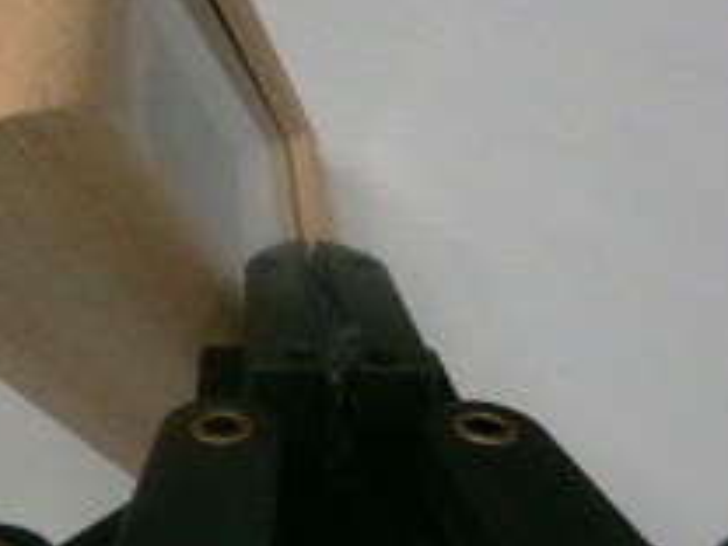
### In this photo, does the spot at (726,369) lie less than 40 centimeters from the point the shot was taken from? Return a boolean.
True

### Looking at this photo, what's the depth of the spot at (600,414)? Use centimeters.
18.8 centimeters

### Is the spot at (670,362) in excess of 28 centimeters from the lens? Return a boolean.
False

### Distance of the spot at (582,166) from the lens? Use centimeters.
24.2 centimeters

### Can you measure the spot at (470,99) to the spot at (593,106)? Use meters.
0.039 meters

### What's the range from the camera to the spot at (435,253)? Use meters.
0.215 meters

